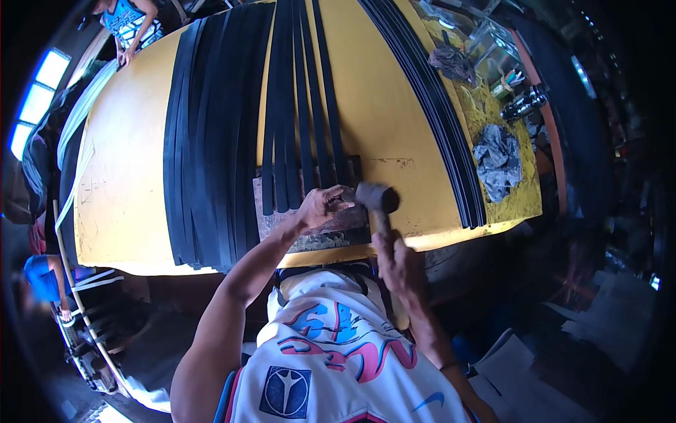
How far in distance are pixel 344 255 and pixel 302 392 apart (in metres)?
0.452

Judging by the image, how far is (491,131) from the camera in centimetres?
57.8

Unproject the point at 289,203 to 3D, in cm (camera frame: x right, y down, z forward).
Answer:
(-11.7, -5.2, 55.7)

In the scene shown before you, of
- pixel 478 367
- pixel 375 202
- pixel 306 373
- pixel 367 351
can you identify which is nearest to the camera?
pixel 306 373

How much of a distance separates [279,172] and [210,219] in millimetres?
234

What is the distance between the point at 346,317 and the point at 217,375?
0.236 m

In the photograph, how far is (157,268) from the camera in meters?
0.643

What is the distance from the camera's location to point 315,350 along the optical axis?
9.87 inches

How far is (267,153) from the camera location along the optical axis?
569 millimetres

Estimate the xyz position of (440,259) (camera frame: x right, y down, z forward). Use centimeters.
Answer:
(76.3, 25.7, 140.8)

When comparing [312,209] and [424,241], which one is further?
[424,241]

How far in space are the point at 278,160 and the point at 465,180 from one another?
1.885ft

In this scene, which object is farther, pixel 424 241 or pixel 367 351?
pixel 424 241

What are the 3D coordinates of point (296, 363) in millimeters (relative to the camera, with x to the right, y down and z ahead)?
(-45, 163, 213)

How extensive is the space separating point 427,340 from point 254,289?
0.355 metres

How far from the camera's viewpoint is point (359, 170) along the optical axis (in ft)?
1.923

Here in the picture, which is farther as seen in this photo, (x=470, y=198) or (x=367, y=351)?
(x=470, y=198)

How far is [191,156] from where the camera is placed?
536 millimetres

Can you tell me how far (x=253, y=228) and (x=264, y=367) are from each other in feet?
1.360

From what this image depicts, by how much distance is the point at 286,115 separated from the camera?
581mm

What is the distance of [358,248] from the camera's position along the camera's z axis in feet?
1.990

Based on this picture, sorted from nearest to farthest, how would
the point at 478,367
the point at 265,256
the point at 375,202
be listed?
the point at 375,202 → the point at 265,256 → the point at 478,367

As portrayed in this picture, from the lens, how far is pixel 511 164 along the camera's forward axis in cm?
52.0
